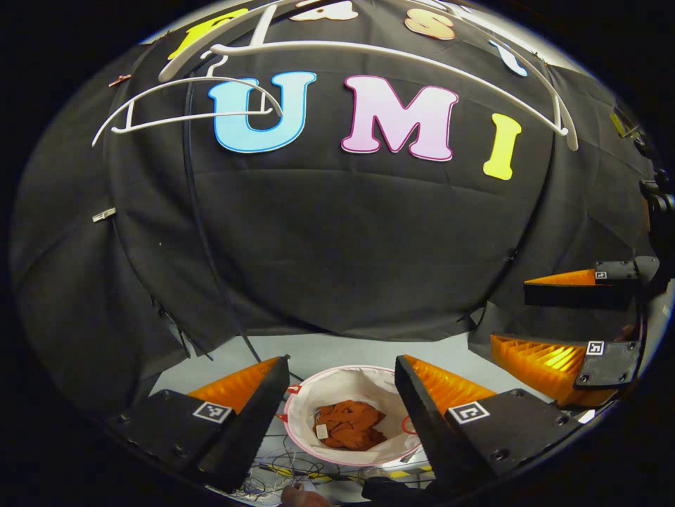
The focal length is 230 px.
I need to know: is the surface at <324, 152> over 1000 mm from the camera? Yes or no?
no
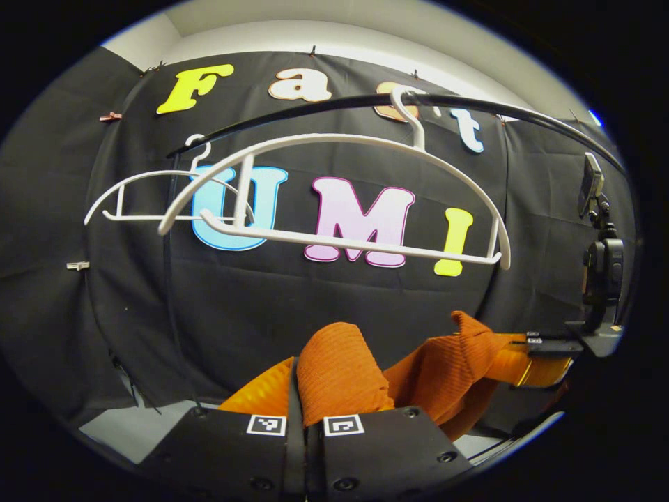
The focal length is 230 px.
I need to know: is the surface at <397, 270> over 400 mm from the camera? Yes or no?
yes
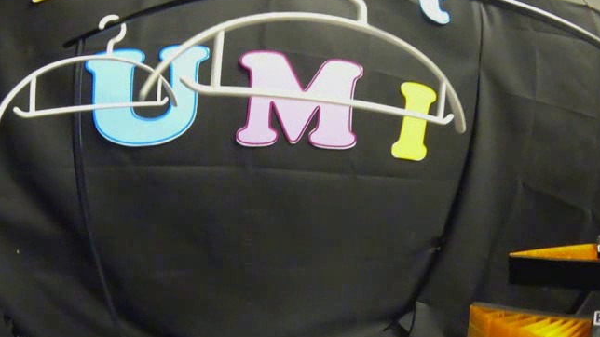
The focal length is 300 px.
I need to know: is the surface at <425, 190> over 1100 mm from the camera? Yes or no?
no
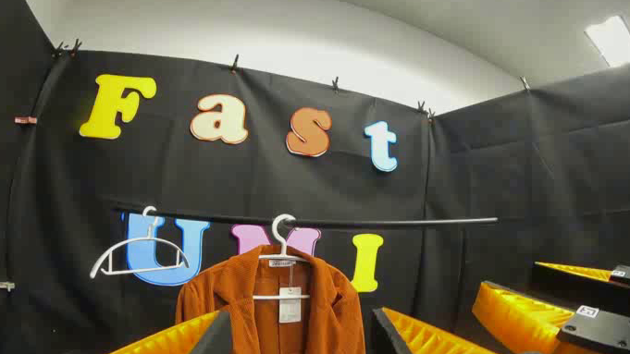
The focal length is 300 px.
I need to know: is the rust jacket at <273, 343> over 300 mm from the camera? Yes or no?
yes
